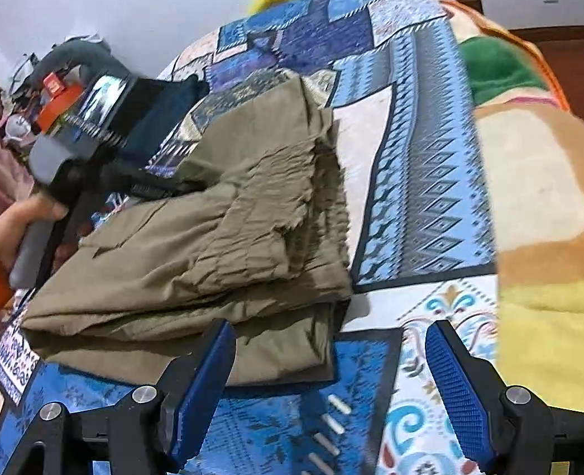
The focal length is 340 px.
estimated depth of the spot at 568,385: 3.7 in
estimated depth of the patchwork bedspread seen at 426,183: 8.4 in
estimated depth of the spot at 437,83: 11.8 in
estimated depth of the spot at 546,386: 3.9 in
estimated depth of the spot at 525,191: 6.4 in
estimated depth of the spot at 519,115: 7.6 in
